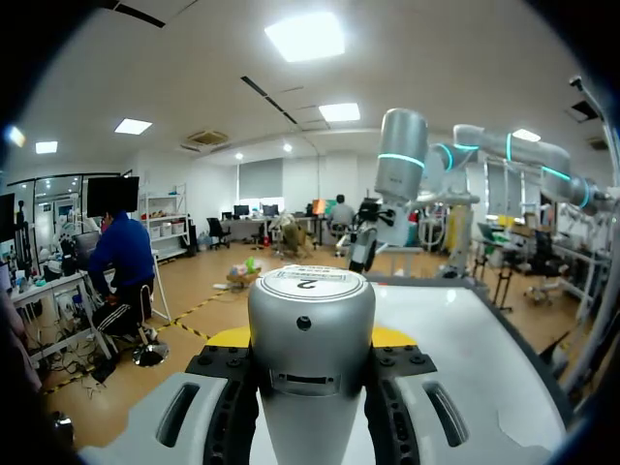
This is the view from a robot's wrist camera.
Prompt: How far off is the point at (420, 348) from whoever took this picture, in cm? Number only.
Response: 36

Prompt: Where along the depth axis is the point at (154, 333), counting from the camera, in cm? Number only.
Response: 122

Prompt: Work out how far the point at (174, 345) is from the camera's viewpoint. Measure in cm. Number only.
Response: 126

Prompt: Which one is closer to the lens, the point at (157, 350) or the point at (156, 226), in this image?
Response: point at (157, 350)

Prompt: Depth estimate for the point at (462, 341), please. Measure in cm. Number only.
Response: 34

Prompt: How far is the point at (272, 130) from me, looking through this camera, in cm? Number only.
Response: 365

Prompt: I'd like to know the distance between the point at (157, 350) and the point at (462, 341). Measure in cm. Number only.
Response: 187

